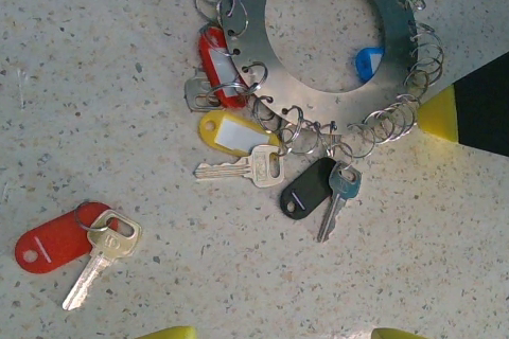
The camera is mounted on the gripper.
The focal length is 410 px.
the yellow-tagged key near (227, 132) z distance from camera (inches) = 9
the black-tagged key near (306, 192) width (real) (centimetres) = 2
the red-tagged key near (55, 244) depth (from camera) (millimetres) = 200
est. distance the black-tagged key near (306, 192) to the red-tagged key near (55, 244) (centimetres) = 14
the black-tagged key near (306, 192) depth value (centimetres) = 25
